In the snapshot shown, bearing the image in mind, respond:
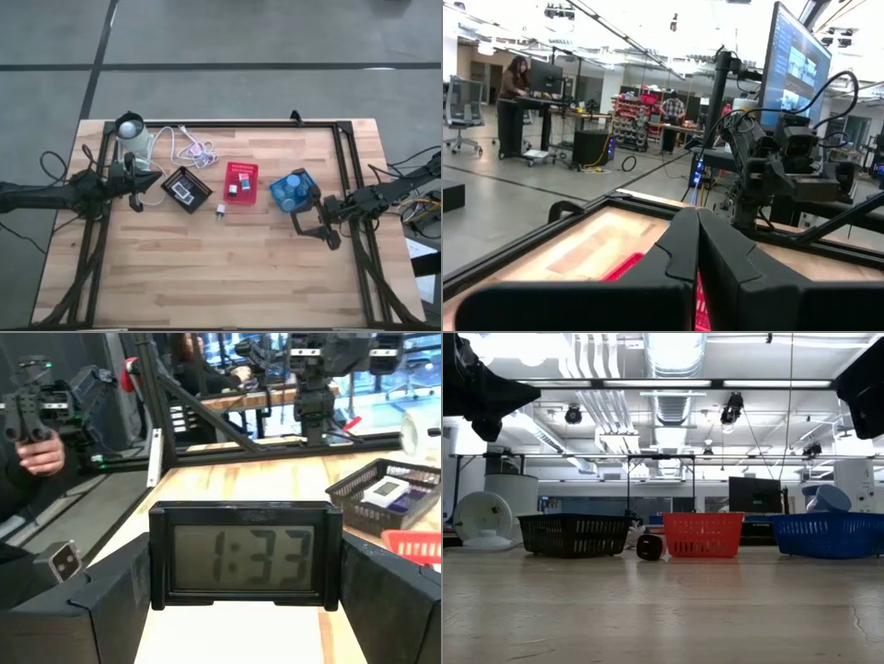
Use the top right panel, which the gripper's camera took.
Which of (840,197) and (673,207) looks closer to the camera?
(840,197)

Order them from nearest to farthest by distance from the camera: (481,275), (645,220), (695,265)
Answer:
1. (695,265)
2. (481,275)
3. (645,220)

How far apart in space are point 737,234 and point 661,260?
2.5 centimetres

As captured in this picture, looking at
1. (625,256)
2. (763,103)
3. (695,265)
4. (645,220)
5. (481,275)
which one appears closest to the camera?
(695,265)

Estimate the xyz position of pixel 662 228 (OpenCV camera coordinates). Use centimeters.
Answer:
(-0.3, 14.9, 70.4)

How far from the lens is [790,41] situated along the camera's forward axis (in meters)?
1.036

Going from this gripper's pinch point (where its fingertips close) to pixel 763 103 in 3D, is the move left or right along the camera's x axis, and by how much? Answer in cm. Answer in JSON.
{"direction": "right", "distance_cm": 31.4}

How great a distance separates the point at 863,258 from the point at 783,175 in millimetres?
356

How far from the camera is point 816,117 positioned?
1350mm

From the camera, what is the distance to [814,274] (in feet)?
1.921

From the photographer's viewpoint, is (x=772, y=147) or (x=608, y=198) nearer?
(x=772, y=147)

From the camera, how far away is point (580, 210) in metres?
0.673

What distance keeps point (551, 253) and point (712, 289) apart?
0.512 m

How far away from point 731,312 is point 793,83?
1.209 m

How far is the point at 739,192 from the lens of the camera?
0.707 m

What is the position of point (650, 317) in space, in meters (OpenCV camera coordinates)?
(-0.002, 0.018, 0.036)

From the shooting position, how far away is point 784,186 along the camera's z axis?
48.9 centimetres

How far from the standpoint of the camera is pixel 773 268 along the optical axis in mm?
62

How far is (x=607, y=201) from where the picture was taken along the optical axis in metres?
0.792

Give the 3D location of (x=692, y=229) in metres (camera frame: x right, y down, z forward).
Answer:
(0.008, 0.018, 0.085)

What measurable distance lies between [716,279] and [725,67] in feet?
3.703

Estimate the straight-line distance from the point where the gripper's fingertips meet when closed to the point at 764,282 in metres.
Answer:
0.053

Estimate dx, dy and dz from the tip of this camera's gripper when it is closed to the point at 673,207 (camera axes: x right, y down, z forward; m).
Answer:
(0.014, 0.093, 0.693)

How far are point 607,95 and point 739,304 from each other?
213.93 inches

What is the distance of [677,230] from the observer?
0.085 m

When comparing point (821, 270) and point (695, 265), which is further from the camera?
point (821, 270)

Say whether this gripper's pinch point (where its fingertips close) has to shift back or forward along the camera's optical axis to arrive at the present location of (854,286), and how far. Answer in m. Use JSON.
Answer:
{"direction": "back", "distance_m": 0.075}
